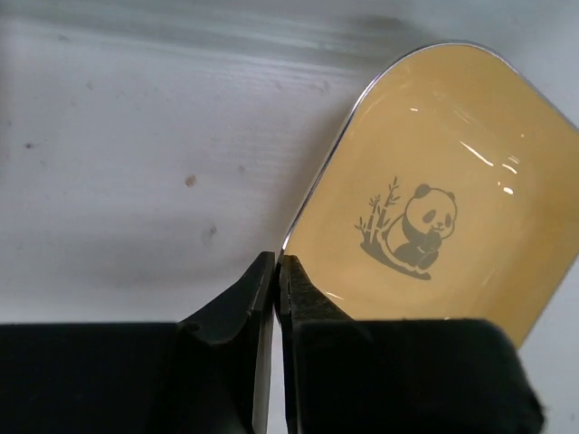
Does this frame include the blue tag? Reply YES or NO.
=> NO
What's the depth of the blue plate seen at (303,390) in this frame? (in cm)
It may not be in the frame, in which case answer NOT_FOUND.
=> NOT_FOUND
how far is it the spot at (327,306) to the spot at (372,195)
(in cm)
=> 9.2
